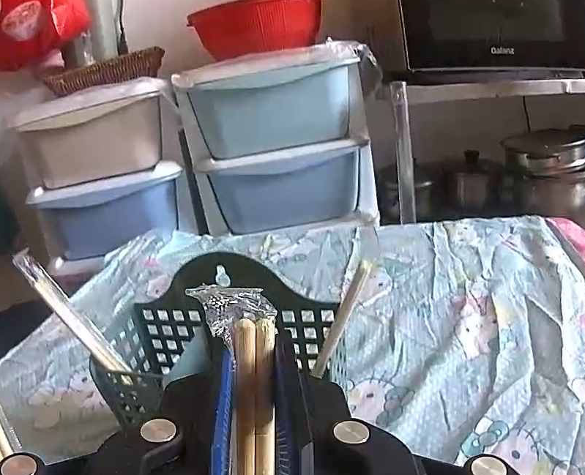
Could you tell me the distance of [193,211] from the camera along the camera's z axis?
902 mm

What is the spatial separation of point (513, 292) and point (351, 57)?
483 mm

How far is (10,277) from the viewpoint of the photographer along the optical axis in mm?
1142

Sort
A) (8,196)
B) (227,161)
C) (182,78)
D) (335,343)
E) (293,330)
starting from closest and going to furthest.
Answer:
(335,343) < (293,330) < (182,78) < (227,161) < (8,196)

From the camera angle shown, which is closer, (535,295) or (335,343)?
(335,343)

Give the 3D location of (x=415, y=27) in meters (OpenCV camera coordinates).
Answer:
(0.229, -0.377, 0.733)

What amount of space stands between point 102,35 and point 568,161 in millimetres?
1116

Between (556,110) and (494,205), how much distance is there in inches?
17.56

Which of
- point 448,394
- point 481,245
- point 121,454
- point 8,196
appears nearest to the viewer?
point 121,454

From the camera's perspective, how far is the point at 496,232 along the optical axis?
63.5 centimetres

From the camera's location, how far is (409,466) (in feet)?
0.230

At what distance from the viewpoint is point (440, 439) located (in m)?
0.314

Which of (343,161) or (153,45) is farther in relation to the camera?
(153,45)

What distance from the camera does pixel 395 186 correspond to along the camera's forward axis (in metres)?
1.055

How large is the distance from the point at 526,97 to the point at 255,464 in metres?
1.346

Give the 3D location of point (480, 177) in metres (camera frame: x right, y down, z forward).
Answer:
(0.475, -0.148, 1.058)

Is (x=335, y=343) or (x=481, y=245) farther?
(x=481, y=245)

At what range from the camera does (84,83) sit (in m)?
0.776

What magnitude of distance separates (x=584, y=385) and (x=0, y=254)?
1.332m

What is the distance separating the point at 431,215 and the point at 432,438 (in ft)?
2.713

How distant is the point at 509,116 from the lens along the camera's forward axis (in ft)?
3.837

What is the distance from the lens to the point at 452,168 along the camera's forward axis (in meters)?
1.100

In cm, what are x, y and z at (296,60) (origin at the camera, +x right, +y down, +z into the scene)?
(1.0, -30.0, 72.3)
